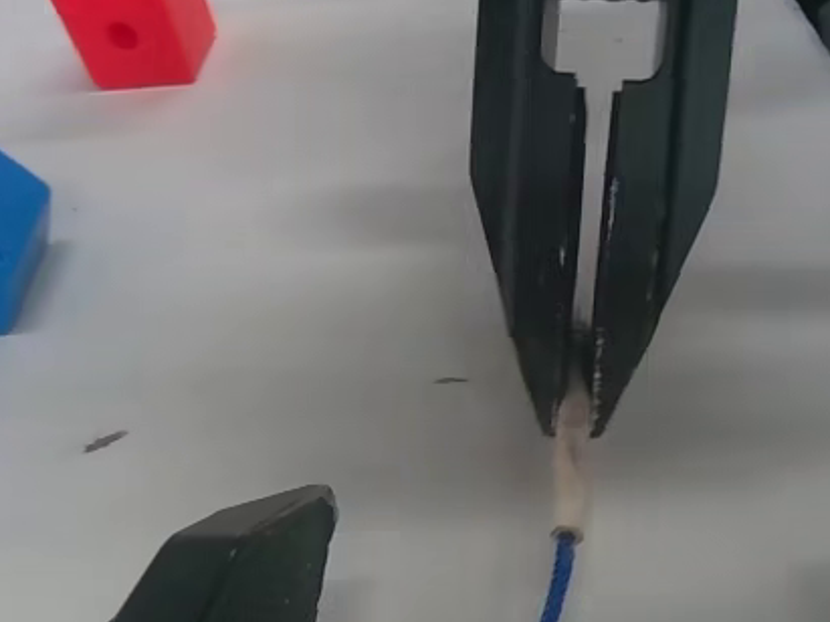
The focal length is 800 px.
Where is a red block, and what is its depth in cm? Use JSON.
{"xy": [132, 9], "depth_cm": 19.9}
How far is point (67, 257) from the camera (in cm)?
17.7
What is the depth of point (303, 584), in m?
0.09
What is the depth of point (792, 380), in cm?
13.8
